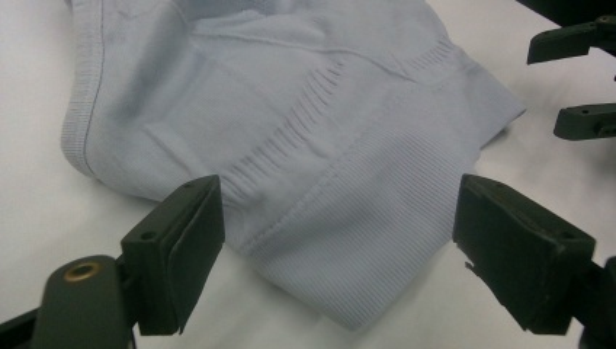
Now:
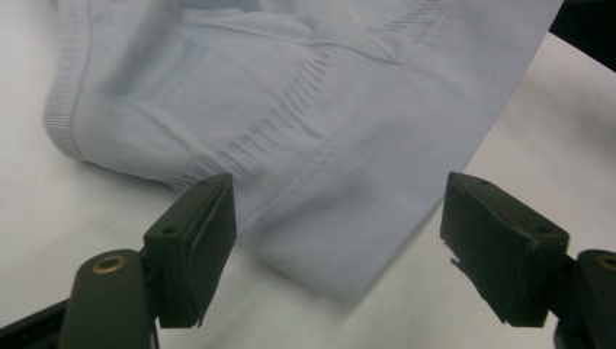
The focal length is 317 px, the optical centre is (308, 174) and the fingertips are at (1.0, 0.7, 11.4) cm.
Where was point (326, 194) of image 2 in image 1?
[333, 217]
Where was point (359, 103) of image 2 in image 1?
[371, 119]
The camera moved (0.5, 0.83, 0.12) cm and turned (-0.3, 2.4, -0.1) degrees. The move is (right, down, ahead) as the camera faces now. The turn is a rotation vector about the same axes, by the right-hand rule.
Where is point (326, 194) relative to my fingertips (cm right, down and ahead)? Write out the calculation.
In image 1: (333, 217)
Lens distortion: small
Without the rotation = (333, 217) rotated by (0.3, -2.4, 0.1) degrees = (320, 215)
Shift in y = 215 - 194 = 21 px
Pixels from centre = 215 - 174 = 41 px
Depth = (focal length × move down - pixels from centre × move ahead) / shift = (317 × 0.83 - 41 × 0.12) / 21 = (263.11 - 4.92) / 21 = 258.19 / 21 = 12.3 cm
Right of the camera = (x - centre x) × depth / focal length = (326 - 308) × 12.3 / 317 = 0.7 cm
Down from the camera = (y - centre y) × depth / focal length = (194 - 174) × 12.3 / 317 = 0.8 cm
Offset = (right, down, depth) - fingertips = (0.7, 0.8, 12.3) - (1.0, 0.7, 11.4) = (-0.3, 0.1, 0.9) cm
Between the fingers? maybe
